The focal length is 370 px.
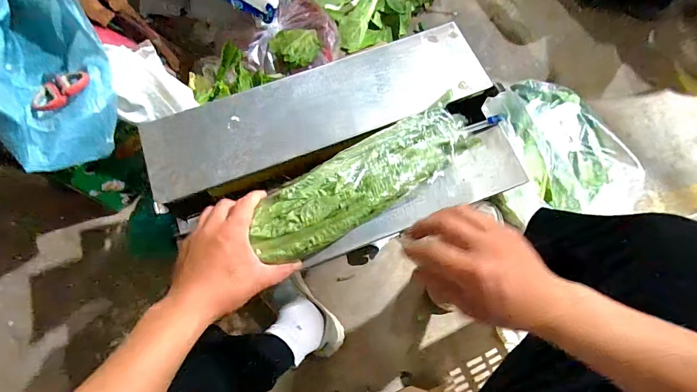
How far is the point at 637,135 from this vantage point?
104.7cm

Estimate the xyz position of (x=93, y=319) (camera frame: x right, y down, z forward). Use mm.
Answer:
(-598, 290, 874)

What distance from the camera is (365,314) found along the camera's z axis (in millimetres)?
881

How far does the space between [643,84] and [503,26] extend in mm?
433

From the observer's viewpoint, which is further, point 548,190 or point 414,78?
point 548,190

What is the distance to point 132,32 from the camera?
79.0cm

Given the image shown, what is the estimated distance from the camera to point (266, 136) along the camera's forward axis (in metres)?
0.543

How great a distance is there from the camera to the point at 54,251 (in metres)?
0.910

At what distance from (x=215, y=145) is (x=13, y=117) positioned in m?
0.286

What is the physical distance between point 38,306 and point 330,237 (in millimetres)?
865

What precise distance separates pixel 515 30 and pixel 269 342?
44.55 inches

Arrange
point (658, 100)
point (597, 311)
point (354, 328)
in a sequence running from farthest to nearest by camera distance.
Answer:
point (658, 100) > point (354, 328) > point (597, 311)

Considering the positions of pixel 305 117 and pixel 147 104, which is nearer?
pixel 305 117

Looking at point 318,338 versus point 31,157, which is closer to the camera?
point 31,157

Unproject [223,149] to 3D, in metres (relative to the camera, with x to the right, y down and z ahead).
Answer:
(-0.177, -0.066, 0.527)

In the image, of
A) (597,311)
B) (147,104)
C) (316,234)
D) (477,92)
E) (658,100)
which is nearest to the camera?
(597,311)

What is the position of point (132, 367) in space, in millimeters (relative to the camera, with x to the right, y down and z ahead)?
(-185, 147, 318)

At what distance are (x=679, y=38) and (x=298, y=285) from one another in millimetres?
1391

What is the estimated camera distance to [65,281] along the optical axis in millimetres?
901

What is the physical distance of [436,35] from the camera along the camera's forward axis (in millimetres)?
576

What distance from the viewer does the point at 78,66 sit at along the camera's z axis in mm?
628

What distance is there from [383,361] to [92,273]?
2.419ft

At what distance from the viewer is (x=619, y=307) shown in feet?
1.112
